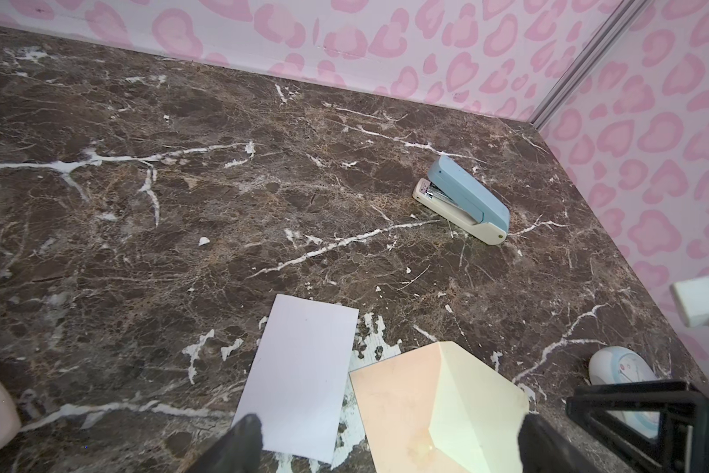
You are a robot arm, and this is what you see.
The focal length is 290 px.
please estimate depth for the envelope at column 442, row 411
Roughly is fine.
307 millimeters

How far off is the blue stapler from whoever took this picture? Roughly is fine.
424 millimeters

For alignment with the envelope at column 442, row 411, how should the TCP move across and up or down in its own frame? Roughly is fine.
58 millimeters right / 180 millimeters down

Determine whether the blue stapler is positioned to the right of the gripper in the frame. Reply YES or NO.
YES

